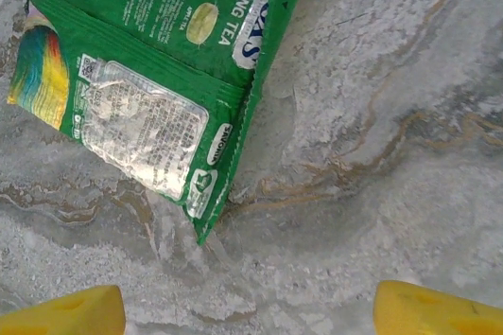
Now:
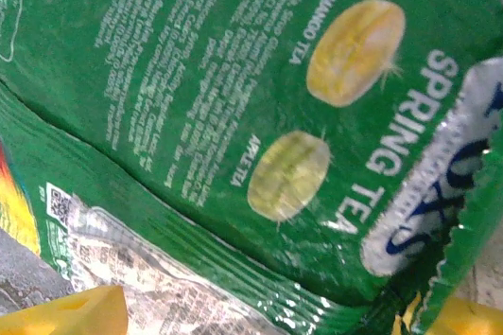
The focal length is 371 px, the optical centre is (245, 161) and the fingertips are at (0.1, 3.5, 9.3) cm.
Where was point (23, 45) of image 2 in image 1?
out of view
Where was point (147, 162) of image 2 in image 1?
[142, 26]
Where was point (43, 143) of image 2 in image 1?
[85, 30]
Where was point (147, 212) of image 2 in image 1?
[139, 55]
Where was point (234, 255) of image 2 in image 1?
[180, 66]
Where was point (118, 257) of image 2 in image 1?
[119, 90]
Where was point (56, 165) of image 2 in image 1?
[90, 41]
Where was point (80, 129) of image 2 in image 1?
[109, 17]
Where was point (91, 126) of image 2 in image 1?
[115, 14]
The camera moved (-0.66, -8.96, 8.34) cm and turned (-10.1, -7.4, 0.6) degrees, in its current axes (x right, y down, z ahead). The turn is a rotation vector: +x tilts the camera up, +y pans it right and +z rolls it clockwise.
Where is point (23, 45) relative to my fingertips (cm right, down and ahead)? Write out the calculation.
Match in image 1: out of view, so can't triangulate
Depth: about 8.2 cm
Right of the camera = (x - centre x) * depth / focal length = (23 - 245) * 8.2 / 371 = -4.9 cm
Down from the camera = (y - centre y) * depth / focal length = (45 - 161) * 8.2 / 371 = -2.6 cm
From the fingertips = (right, down, depth) - fingertips = (-4.9, -2.6, 8.2) - (0.1, 3.5, 9.3) = (-5.0, -6.1, -1.1) cm
Between the fingers? no
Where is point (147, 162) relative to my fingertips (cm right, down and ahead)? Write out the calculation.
Match in image 1: (142, 26)
Lens distortion: small
Corrected for the turn = (142, 26) rotated by (10.1, 7.4, -0.6) degrees = (184, -48)
Disparity in y = -48 - 162 = -210 px
Pixels from centre = -48 - 161 = -209 px
Depth = (focal length * move down - pixels from centre * move ahead) / disparity = (371 * (-8.96) - (-209) * 8.34) / (-210) = (-3324.16 - (-1743.06)) / (-210) = -1581.1 / (-210) = 7.5 cm
Right of the camera = (x - centre x) * depth / focal length = (147 - 245) * 7.5 / 371 = -2.0 cm
Down from the camera = (y - centre y) * depth / focal length = (162 - 161) * 7.5 / 371 = 0.0 cm
From the fingertips = (right, down, depth) - fingertips = (-2.0, 0.0, 7.5) - (0.1, 3.5, 9.3) = (-2.1, -3.5, -1.8) cm
Between the fingers? no
